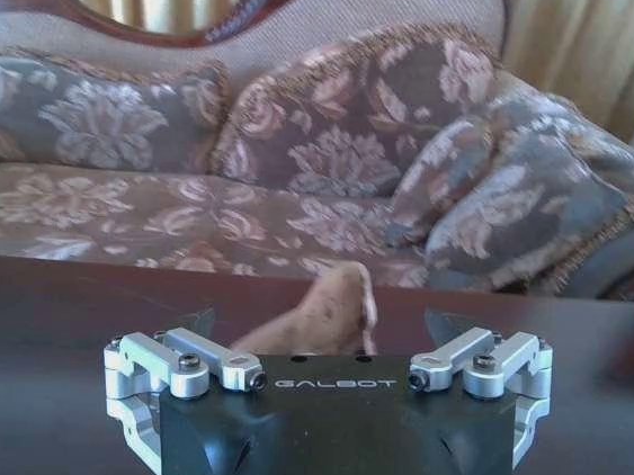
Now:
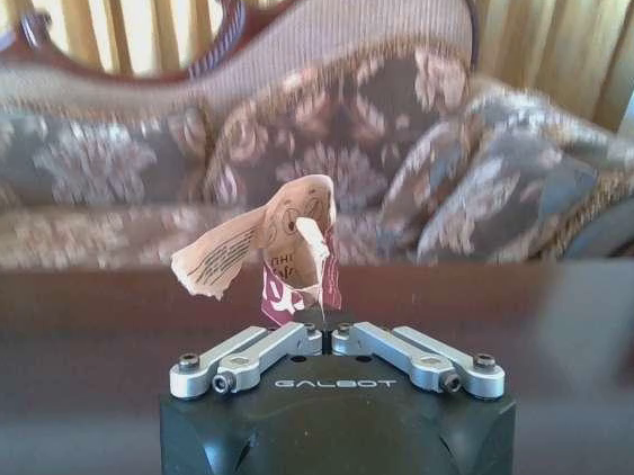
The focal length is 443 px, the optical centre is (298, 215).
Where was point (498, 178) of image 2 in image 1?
[520, 186]
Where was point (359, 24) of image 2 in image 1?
[390, 3]
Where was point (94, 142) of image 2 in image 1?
[103, 99]
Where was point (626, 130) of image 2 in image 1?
out of view
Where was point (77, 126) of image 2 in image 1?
[86, 81]
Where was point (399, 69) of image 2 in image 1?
[426, 56]
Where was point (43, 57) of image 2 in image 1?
[54, 4]
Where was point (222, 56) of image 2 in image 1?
[243, 22]
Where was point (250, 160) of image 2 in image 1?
[263, 134]
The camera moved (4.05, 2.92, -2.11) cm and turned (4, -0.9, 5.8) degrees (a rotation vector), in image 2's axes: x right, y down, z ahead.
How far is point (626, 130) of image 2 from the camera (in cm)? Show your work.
Match in image 1: out of view, so can't triangulate
Depth by eye: about 172.9 cm
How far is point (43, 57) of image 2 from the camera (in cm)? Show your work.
Match in image 1: (54, 4)
Lens distortion: small
Without the rotation = (54, 4) rotated by (-4, 0.9, -5.8) degrees = (52, 66)
Parallax in x = 52 - 43 = 9 px, too small to triangulate
Depth by eye: about 135.3 cm
